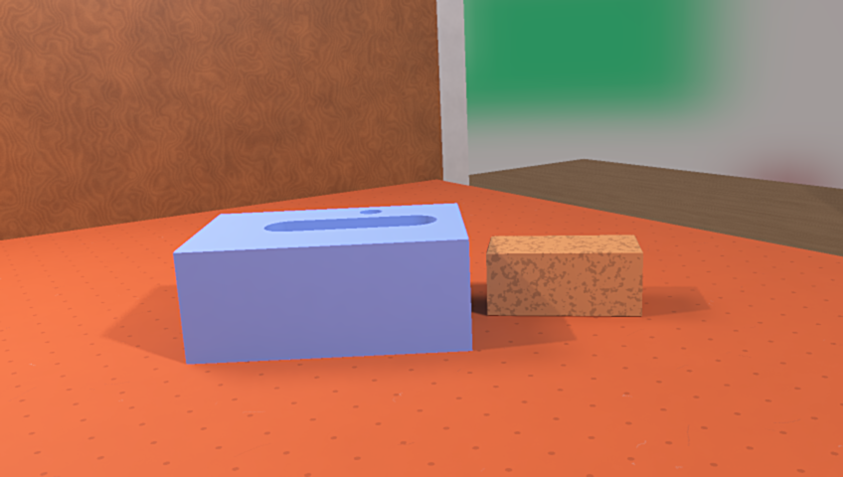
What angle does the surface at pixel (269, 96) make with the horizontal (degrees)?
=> around 90 deg
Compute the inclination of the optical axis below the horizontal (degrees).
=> around 13 deg
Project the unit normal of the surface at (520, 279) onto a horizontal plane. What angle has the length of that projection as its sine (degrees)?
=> around 90 deg
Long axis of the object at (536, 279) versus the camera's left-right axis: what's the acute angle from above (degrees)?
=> around 9 deg
